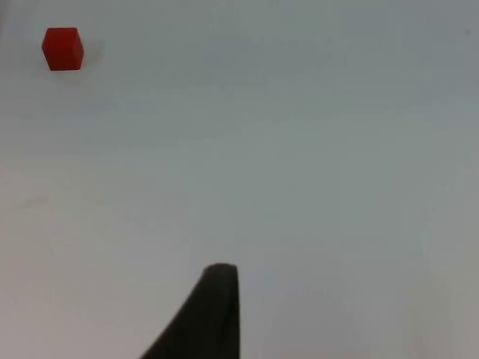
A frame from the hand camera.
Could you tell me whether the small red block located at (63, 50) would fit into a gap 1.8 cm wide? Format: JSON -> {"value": false}
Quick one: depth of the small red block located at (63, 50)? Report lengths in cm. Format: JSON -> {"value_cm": 55.2}
